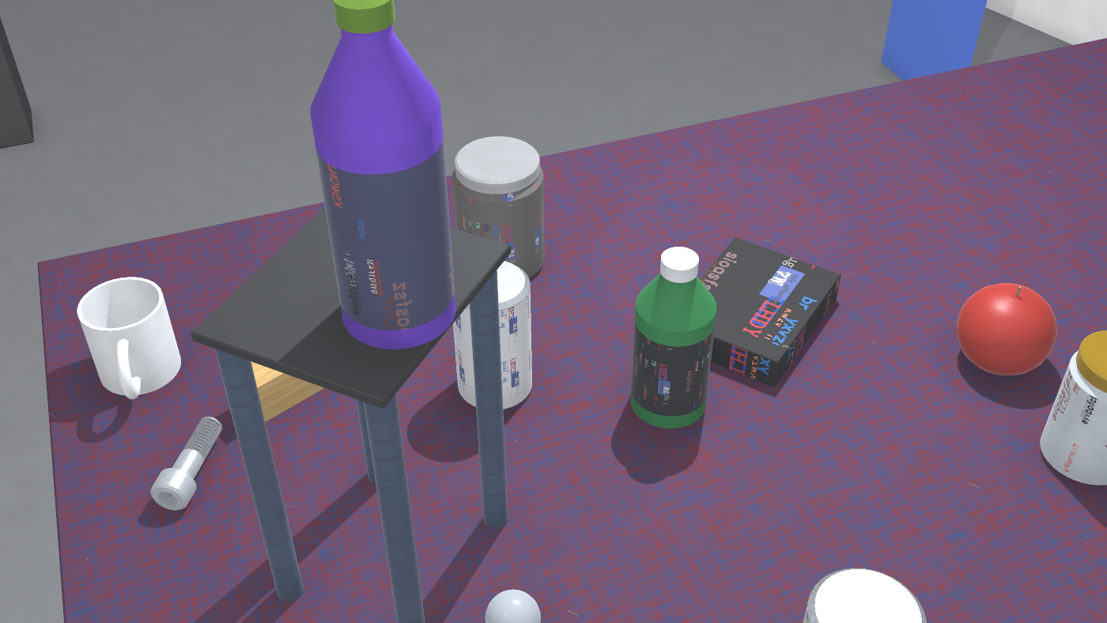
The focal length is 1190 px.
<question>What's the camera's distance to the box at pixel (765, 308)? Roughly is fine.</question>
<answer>Approximately 1.10 metres</answer>
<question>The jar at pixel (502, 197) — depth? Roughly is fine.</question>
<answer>Approximately 1.10 metres</answer>
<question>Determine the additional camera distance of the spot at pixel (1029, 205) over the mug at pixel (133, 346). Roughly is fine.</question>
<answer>Approximately 0.25 metres</answer>
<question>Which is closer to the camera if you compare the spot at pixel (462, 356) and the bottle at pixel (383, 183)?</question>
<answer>The bottle at pixel (383, 183)</answer>
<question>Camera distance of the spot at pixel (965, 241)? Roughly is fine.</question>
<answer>Approximately 1.22 metres</answer>
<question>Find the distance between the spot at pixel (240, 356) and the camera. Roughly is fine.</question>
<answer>Approximately 0.71 metres</answer>
